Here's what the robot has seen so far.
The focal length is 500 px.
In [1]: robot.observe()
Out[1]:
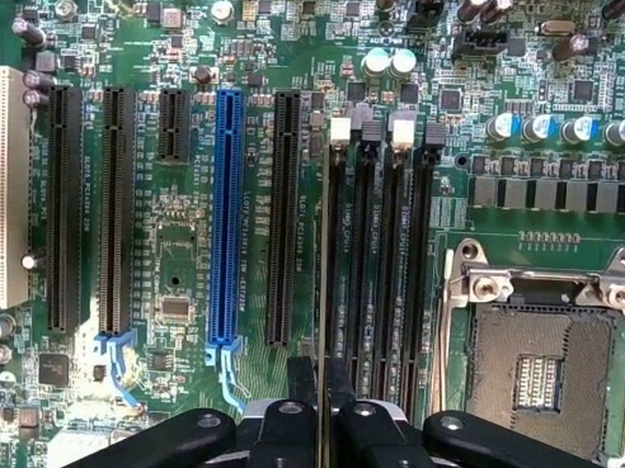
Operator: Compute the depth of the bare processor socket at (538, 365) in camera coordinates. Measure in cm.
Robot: 18.7
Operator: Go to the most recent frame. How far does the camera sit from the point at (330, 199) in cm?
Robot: 18.0
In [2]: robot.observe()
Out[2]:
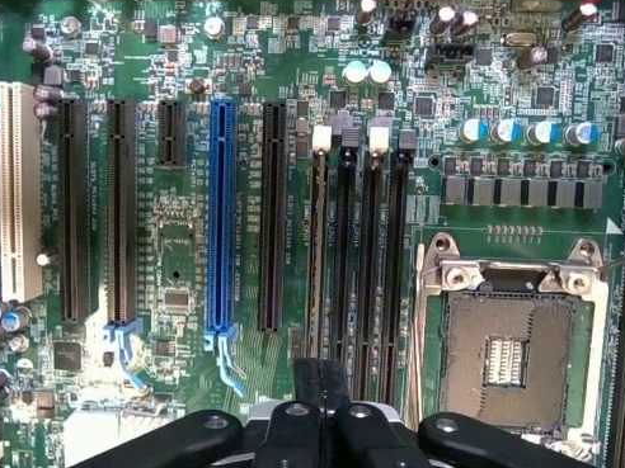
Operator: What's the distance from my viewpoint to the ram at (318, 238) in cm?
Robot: 19.9
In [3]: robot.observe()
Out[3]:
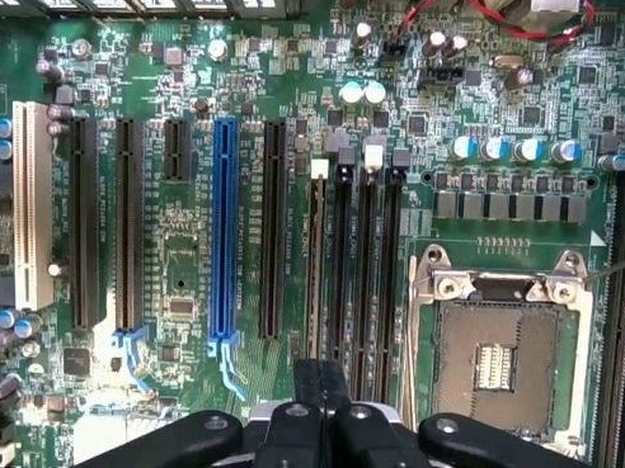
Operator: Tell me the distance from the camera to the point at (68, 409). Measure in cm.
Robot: 21.7
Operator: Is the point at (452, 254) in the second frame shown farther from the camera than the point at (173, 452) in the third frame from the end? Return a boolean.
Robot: true
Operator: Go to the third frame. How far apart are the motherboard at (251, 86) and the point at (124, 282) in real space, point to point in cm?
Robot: 9.8
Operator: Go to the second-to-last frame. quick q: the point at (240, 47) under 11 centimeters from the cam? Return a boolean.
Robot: false
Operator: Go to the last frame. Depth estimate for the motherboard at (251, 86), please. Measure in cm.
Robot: 20.5
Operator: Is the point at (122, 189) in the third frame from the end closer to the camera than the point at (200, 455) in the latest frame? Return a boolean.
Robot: false
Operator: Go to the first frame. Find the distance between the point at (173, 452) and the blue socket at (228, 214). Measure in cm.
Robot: 9.5
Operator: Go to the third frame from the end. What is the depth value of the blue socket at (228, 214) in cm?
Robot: 17.4
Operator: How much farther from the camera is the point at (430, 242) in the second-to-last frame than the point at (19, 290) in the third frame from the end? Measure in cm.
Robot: 2.6
